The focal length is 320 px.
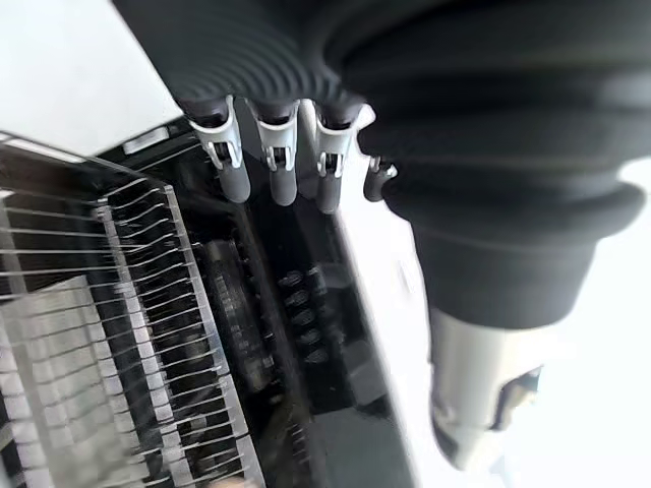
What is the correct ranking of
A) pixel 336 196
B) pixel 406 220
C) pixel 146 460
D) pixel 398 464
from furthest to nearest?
pixel 146 460 > pixel 398 464 > pixel 336 196 > pixel 406 220

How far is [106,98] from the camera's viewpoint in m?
0.42

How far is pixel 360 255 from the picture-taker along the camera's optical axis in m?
0.34

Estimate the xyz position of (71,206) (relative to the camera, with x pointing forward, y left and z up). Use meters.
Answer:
(0.422, 0.342, 0.071)

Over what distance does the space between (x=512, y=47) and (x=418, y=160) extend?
2.2cm

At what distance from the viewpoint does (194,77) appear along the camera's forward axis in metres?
0.08

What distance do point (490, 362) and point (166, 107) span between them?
472 mm

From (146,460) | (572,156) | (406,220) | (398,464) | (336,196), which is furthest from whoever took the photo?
(146,460)

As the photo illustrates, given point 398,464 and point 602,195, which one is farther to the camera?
point 398,464

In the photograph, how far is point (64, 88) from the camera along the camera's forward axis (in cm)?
42.8

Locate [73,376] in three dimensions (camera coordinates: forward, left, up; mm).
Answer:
(433, 349, -158)

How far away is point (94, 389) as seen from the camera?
1.412 ft

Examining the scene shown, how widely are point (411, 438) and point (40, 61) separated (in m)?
0.68

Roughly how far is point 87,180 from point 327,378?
15.53 inches

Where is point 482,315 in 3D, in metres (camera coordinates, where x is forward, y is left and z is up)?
(0.068, -0.033, -0.012)

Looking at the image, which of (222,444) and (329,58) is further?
(222,444)

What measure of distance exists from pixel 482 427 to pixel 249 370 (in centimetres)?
38.5

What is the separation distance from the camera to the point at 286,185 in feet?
0.58

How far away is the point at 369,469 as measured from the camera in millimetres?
385

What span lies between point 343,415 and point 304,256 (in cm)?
20.1

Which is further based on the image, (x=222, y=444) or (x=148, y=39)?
(x=222, y=444)

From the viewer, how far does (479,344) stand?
0.241 feet

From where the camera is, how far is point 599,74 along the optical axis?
39mm
